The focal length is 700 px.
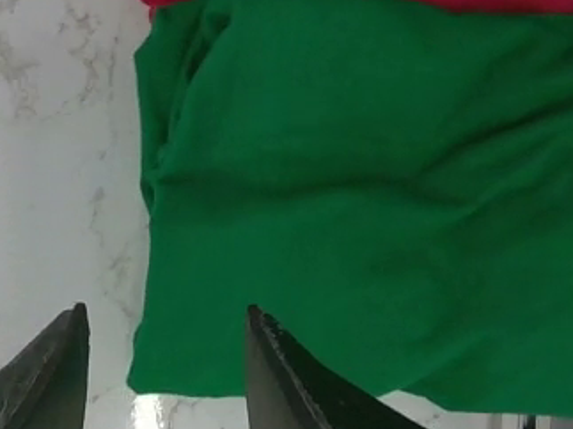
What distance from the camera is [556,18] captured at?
33.7 cm

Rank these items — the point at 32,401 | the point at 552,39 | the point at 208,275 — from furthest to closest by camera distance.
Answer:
the point at 552,39, the point at 208,275, the point at 32,401

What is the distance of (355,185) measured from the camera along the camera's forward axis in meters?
0.310

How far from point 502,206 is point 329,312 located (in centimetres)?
9.3

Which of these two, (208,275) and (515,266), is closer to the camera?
(208,275)

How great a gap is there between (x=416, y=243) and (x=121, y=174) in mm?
143

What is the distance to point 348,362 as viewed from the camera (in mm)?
328

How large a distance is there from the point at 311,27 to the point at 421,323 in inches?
5.58

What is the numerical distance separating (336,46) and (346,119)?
0.033 meters

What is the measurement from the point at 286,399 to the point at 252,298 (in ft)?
0.678

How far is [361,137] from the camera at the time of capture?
0.311m

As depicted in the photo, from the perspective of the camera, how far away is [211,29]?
11.38 inches

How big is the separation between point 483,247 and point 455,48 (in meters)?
0.090

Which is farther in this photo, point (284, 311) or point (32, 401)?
point (284, 311)

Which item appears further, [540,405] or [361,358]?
[540,405]

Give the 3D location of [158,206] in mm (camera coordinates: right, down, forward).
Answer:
(-55, -3, 293)

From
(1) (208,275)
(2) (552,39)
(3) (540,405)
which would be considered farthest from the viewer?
(3) (540,405)

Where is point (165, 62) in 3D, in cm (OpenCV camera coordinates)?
(-5.3, -6.7, 30.3)

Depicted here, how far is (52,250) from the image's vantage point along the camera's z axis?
0.330 metres

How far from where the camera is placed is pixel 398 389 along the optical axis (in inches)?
13.61

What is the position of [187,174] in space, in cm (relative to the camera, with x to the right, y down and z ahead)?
(-4.3, -1.7, 29.8)

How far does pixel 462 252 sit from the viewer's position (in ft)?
1.079

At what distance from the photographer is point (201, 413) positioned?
35.0cm
